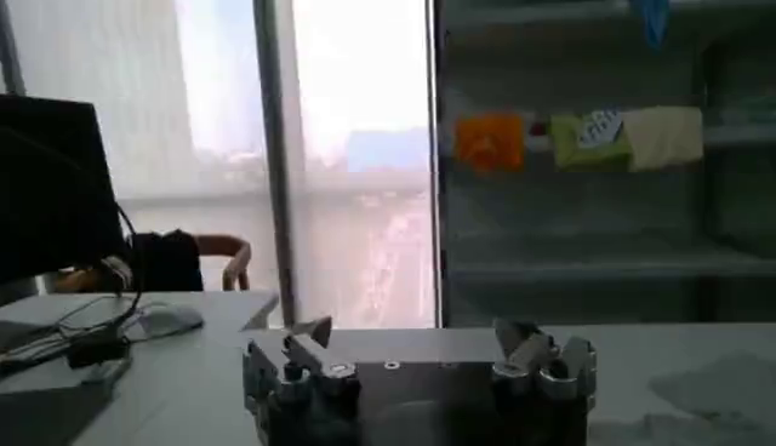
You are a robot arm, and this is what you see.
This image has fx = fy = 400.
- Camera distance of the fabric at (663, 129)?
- About 104.4 centimetres from the camera.
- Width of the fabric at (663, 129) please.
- I'd say 18.8 centimetres.
